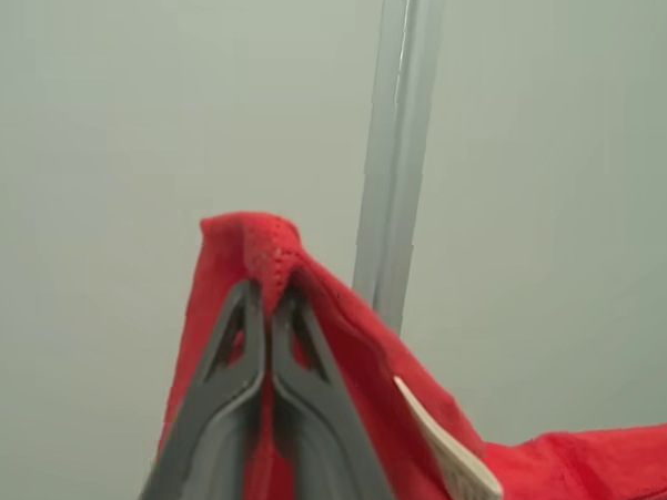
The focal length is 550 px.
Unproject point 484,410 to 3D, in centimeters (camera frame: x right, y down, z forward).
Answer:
(19.0, 20.6, 71.4)

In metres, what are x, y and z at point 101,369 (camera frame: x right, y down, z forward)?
(-0.215, 0.112, 0.473)

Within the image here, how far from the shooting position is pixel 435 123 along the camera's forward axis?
599 mm

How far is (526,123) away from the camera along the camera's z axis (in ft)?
2.143

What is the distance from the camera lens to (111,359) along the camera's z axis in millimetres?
476

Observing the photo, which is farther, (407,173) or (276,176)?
(407,173)

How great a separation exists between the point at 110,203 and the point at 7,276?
0.355 ft

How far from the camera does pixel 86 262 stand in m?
0.453

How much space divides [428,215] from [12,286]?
42.9 centimetres

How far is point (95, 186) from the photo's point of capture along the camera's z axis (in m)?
0.448

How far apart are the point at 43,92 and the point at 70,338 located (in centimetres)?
21.5

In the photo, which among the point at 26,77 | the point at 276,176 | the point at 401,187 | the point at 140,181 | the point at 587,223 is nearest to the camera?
the point at 26,77

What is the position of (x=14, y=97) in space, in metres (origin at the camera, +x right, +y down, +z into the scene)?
(-0.257, -0.126, 0.407)

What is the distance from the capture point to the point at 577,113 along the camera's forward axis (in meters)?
0.683

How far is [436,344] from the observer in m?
0.662

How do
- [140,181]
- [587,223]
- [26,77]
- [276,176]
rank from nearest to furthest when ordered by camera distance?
[26,77] → [140,181] → [276,176] → [587,223]

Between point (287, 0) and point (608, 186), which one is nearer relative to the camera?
point (287, 0)

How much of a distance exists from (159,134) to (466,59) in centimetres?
33.6

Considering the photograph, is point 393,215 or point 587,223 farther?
point 587,223

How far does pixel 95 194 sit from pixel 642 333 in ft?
2.490

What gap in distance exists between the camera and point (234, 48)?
1.606 ft

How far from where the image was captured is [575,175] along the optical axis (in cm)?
70.0

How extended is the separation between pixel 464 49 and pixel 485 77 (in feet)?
0.131
